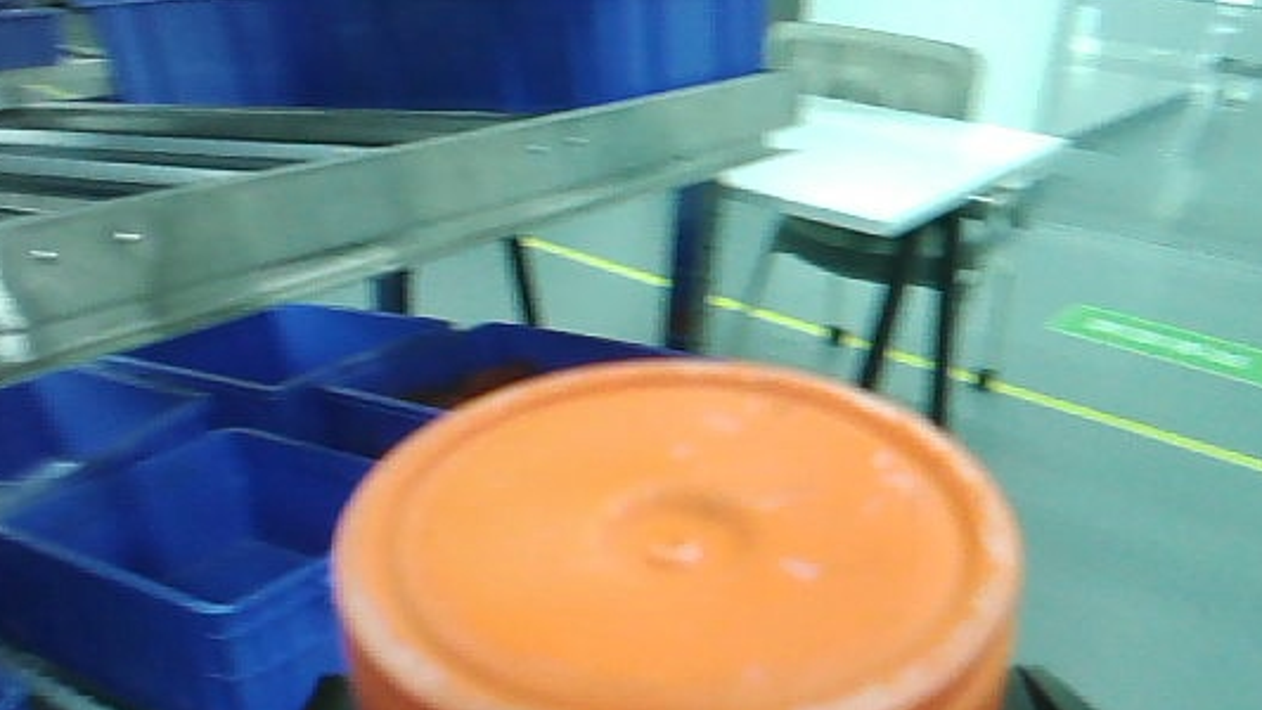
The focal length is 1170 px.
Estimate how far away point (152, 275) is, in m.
0.85
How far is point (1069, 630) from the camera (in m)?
2.75
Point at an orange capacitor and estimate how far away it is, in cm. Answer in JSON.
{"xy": [678, 685], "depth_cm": 7.1}
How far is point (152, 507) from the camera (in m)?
1.43
